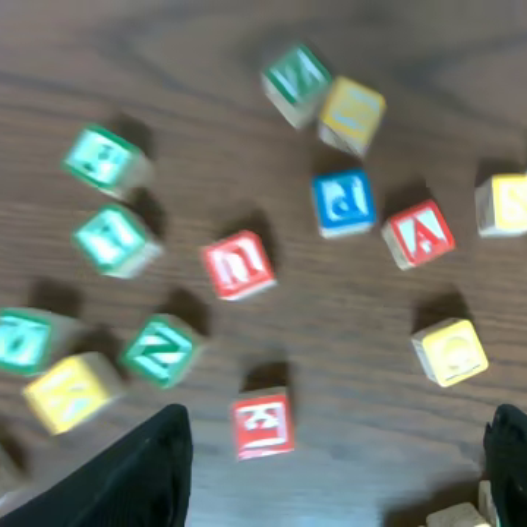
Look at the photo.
Q: Would shifting the red-framed cube @ (236, 261) a little to the left in the picture bring it closer to the yellow block @ (451, 344) there?
A: No
Q: If every pixel's x is replaced by image width minus x, does the yellow block @ (451, 344) then sit to the left or right of the red-framed cube @ (236, 261)?
A: Left
